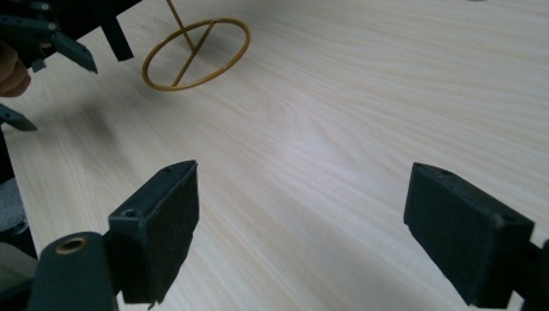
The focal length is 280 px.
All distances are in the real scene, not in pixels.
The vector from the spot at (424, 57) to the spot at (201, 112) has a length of 23.4 cm.
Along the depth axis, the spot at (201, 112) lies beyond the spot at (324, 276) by 12.9 cm.
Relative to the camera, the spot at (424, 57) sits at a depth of 27.1 cm.
